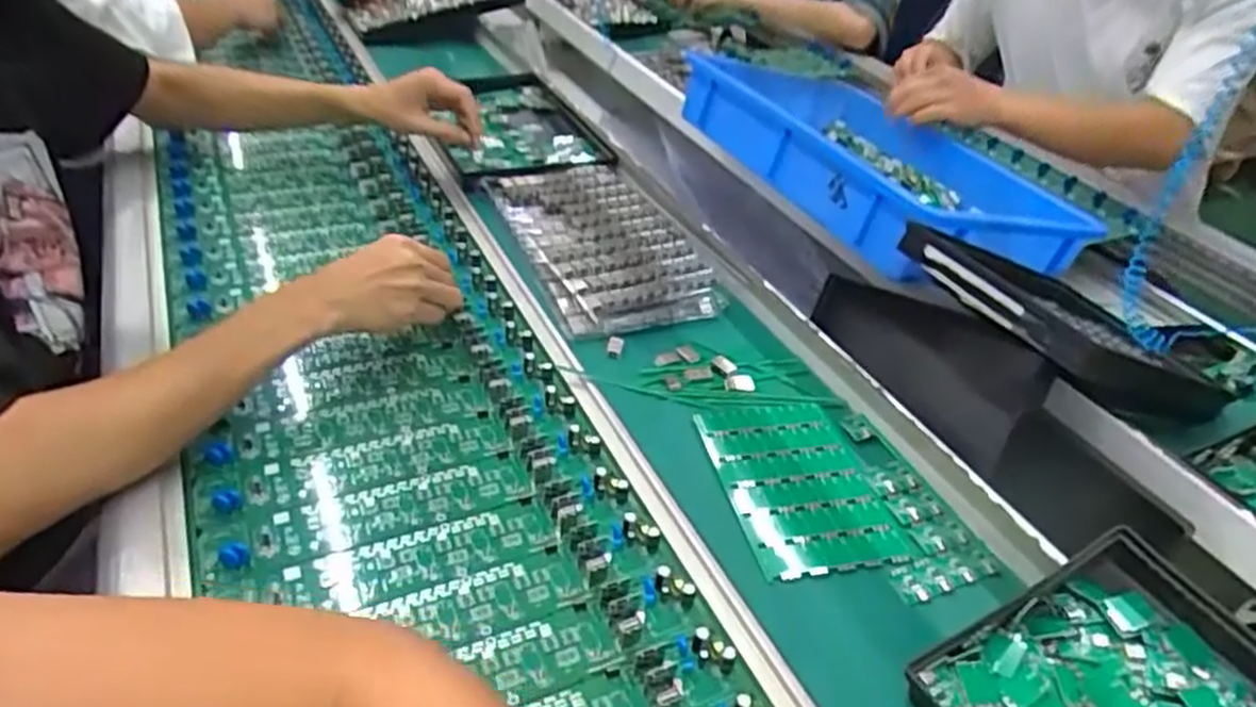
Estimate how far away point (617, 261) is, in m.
0.83
